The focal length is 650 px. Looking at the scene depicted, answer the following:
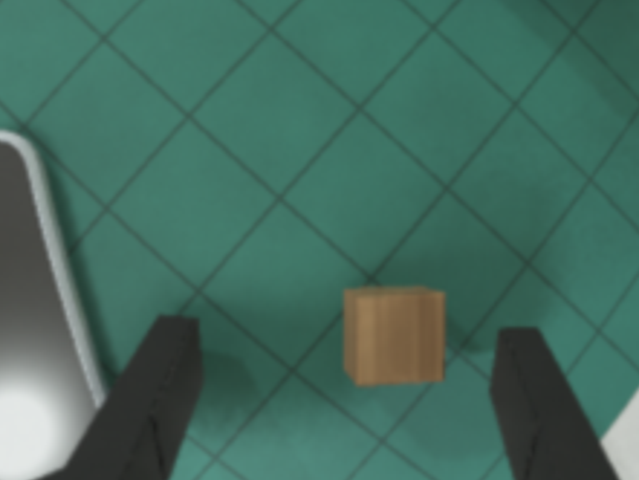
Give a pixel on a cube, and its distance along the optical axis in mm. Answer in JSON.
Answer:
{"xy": [394, 336], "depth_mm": 132}

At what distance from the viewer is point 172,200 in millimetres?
144

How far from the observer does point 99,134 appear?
0.142 metres

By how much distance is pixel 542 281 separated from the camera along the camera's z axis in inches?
6.12

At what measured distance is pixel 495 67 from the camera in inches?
6.03

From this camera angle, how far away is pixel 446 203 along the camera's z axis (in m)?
0.152

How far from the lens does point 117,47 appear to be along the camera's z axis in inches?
5.59
